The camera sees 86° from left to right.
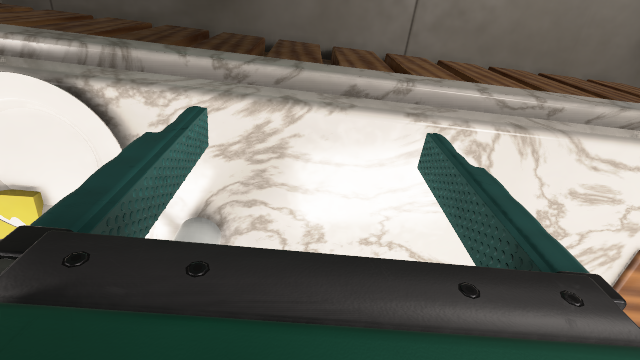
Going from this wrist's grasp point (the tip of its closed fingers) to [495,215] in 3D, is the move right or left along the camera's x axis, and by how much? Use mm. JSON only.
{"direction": "right", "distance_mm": 67}

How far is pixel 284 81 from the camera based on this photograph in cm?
54.5

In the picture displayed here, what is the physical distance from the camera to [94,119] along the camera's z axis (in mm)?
471

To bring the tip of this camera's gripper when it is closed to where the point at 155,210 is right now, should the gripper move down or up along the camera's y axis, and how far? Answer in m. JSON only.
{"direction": "down", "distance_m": 0.037}

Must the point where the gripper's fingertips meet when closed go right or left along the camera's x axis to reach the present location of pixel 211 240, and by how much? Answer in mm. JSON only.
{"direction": "left", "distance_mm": 169}

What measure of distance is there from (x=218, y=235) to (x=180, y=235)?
0.205ft

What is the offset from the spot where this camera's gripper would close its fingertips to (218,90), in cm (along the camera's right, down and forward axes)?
(-14.2, -10.2, 27.8)

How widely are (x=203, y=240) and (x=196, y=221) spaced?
4.4cm

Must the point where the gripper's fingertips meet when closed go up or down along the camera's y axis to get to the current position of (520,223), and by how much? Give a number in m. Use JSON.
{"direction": "down", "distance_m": 0.040}

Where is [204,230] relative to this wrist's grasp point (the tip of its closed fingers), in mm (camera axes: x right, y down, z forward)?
(-181, 105, 336)

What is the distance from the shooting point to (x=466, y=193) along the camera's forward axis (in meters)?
0.150

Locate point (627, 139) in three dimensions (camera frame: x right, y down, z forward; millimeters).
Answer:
(472, -62, 527)

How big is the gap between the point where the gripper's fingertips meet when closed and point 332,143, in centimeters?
30.7

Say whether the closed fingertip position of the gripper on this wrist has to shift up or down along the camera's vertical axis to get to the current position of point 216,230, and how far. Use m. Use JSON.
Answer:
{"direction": "down", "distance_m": 0.108}

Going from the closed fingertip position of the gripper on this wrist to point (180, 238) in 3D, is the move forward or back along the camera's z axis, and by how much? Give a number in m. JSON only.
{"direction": "forward", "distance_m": 0.311}

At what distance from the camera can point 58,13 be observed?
3.738 ft

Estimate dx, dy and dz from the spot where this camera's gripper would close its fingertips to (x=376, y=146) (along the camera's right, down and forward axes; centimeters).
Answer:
(8.6, -2.6, 30.8)

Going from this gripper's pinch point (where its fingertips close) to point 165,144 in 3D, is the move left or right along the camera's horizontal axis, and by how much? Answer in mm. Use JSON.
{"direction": "left", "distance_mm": 64}

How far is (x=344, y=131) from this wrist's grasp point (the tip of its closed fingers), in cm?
30.2
